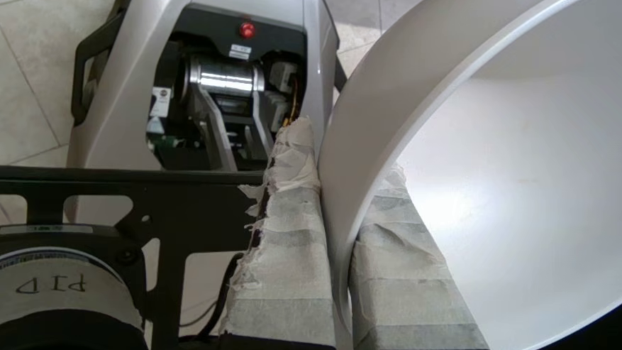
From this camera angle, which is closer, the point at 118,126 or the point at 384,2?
the point at 118,126

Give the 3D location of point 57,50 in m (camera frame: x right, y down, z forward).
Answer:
(-0.548, -0.269, 0.953)

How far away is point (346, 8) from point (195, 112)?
54.2 cm

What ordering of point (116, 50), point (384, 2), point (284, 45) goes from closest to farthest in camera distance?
point (116, 50)
point (284, 45)
point (384, 2)

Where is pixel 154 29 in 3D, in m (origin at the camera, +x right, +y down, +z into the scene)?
(-0.281, -0.261, 0.803)

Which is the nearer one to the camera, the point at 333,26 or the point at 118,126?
the point at 118,126

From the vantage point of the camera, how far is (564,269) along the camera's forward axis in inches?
8.94

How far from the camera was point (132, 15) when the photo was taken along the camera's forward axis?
0.79 m

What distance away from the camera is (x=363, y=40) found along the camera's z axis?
4.199 ft

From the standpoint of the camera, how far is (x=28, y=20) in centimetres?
90.5

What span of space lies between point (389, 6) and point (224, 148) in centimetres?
71.3

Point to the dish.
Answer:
(545, 138)

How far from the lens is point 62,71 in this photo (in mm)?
978

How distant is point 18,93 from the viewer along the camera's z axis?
0.96 metres

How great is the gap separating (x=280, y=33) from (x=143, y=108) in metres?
0.30

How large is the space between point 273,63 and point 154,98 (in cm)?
26.5

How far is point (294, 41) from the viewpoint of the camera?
923mm

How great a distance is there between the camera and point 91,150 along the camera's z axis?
0.84m
